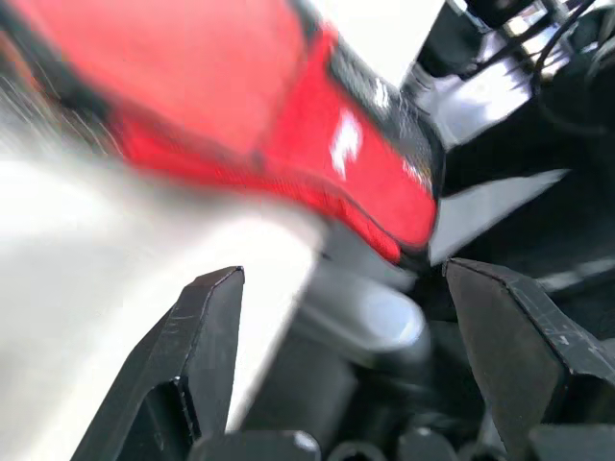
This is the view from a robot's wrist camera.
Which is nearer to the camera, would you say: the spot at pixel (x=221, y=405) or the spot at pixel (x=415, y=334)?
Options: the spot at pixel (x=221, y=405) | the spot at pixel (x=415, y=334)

the spot at pixel (x=221, y=405)

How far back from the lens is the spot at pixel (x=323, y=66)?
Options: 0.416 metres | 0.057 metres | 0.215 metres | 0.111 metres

0.215 metres

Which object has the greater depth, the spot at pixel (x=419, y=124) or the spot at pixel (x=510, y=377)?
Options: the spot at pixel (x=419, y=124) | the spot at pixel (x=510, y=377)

the spot at pixel (x=419, y=124)

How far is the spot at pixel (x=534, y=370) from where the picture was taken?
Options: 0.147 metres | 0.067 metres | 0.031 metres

0.067 metres

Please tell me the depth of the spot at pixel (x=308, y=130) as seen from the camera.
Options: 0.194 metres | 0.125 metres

0.194 metres

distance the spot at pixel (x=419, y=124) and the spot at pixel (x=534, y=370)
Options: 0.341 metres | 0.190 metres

0.190 metres

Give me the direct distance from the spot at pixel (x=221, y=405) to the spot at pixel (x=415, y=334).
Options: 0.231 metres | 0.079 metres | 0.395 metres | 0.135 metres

0.395 metres

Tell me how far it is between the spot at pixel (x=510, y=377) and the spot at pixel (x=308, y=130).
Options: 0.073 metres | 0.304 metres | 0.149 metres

0.149 metres

